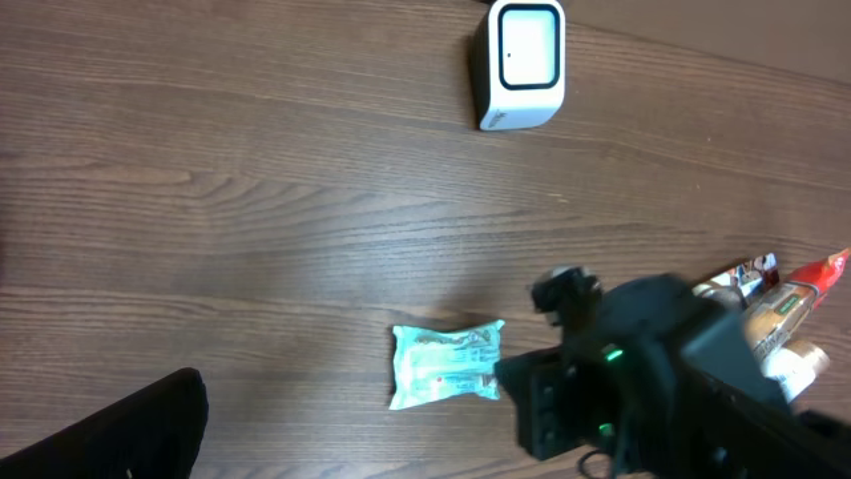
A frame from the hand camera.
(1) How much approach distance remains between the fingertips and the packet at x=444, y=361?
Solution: 27.8 cm
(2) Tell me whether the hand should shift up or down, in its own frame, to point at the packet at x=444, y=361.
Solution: down
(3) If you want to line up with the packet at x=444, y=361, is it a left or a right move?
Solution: right
